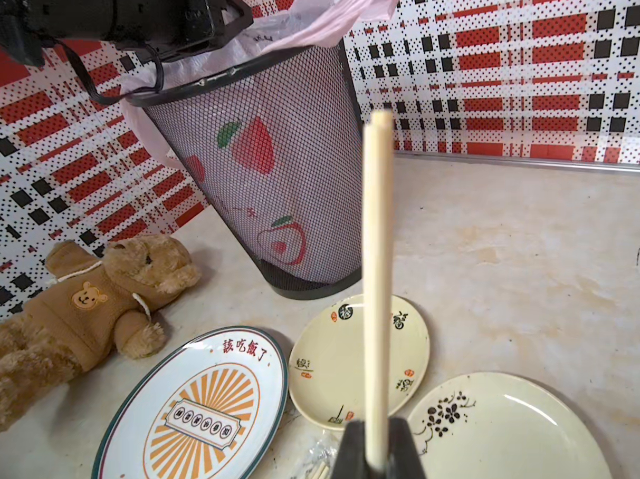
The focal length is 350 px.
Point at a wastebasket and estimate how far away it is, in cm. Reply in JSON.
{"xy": [268, 157], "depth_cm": 34.4}
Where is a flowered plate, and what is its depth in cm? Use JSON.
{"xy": [509, 465], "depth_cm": 27.8}
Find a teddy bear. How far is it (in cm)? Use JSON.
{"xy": [44, 328], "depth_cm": 44.2}
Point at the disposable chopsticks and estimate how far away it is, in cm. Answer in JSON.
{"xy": [378, 289], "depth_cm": 7.9}
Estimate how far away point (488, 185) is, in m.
0.57
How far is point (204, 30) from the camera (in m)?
0.29
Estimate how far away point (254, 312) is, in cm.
48.6
